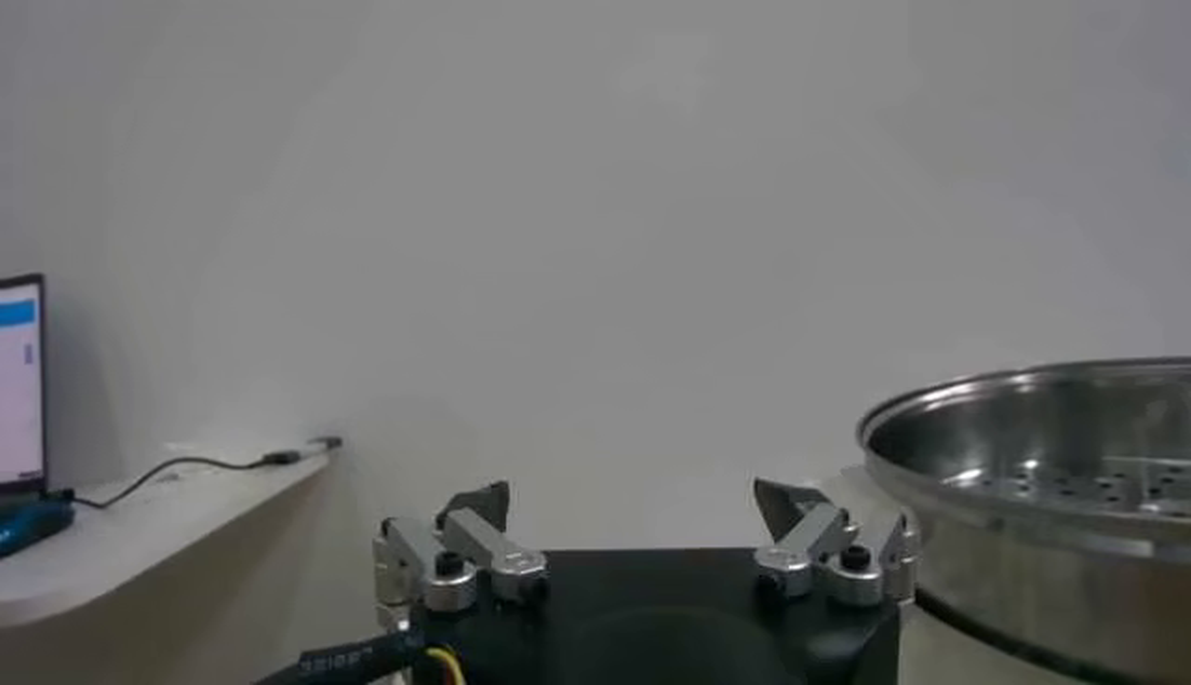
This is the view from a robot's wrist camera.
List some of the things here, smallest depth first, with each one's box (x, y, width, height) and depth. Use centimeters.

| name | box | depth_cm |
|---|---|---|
| stainless steel steamer pot | [858, 357, 333, 326] | 24.9 |
| laptop | [0, 274, 74, 284] | 49.9 |

